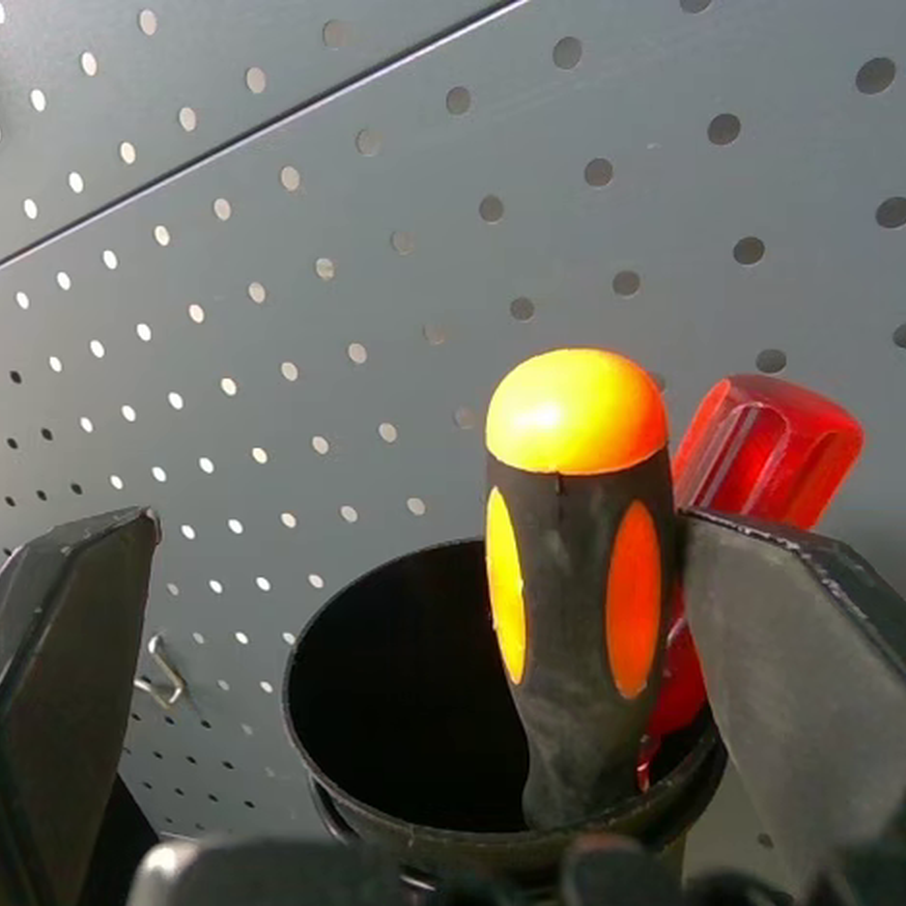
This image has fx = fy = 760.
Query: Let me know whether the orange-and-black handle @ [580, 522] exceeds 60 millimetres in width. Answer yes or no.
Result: no
